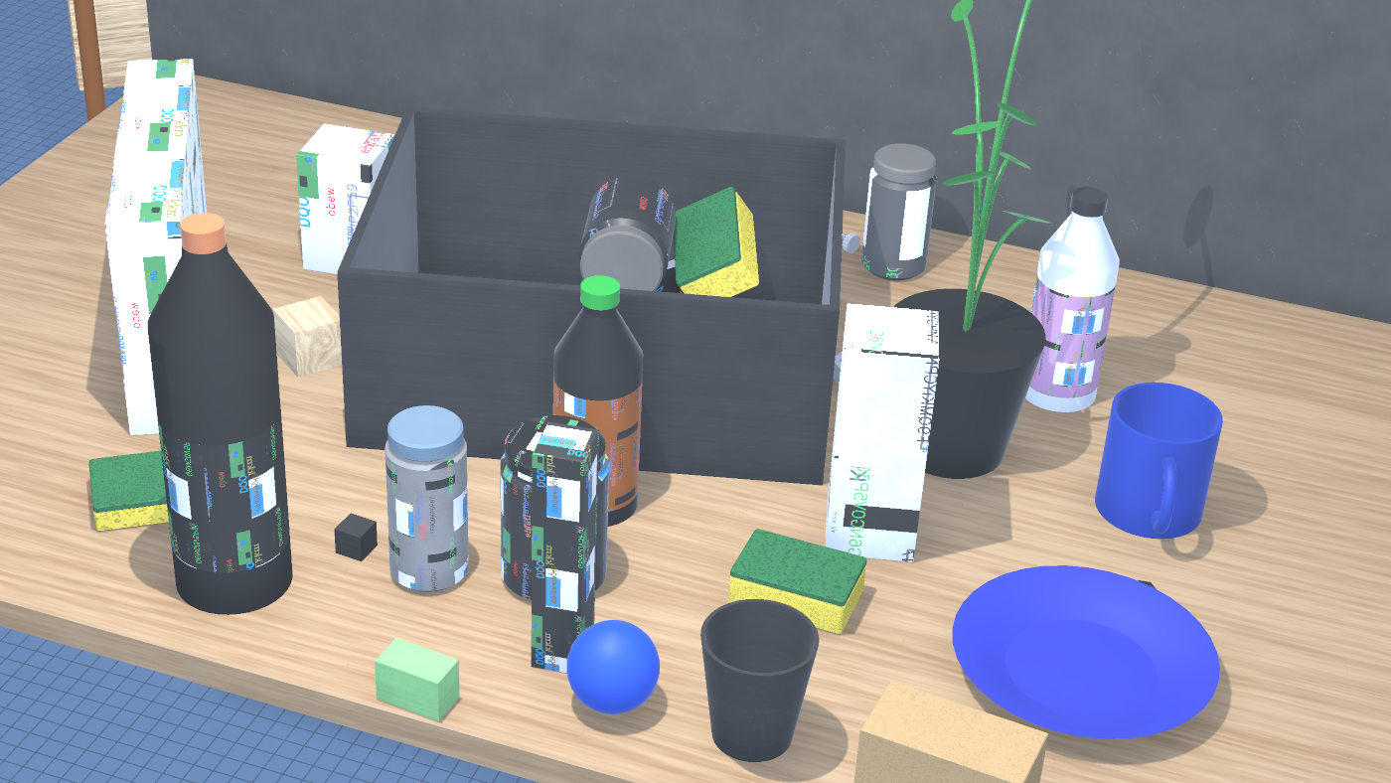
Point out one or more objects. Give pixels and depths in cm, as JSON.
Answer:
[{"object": "jar", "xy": [629, 234], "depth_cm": 183.0}, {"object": "bottle", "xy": [1074, 305], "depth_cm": 184.3}]

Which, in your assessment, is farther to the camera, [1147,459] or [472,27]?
[472,27]

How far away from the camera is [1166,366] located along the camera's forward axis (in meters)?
1.975

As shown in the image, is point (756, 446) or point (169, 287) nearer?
point (169, 287)

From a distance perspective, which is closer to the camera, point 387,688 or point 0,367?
point 387,688

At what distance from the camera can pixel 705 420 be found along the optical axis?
1.768 m

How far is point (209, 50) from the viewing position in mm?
2364

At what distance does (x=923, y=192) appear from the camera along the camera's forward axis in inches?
79.83

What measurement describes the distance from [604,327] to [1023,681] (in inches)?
16.22

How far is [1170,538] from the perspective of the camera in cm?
175.5

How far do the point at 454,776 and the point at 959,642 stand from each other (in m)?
1.320

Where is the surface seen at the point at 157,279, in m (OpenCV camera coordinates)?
(-0.432, -0.090, 1.731)

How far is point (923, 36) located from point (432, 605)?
0.781 meters

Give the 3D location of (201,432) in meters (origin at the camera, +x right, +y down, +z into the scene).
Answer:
(-0.350, 0.029, 1.530)

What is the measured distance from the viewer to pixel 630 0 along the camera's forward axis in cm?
215.6

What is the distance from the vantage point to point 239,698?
113.53 inches

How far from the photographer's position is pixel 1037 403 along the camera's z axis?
6.260 ft

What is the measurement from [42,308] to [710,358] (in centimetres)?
65.4
